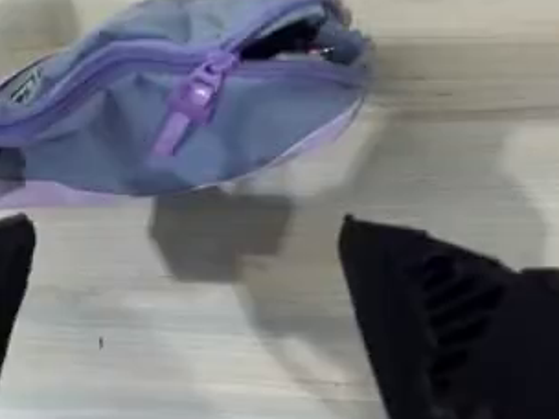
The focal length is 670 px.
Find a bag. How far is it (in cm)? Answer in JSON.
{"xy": [216, 83], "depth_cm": 27.1}
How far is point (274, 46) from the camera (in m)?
0.281
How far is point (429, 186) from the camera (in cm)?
33.6
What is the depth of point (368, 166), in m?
0.342
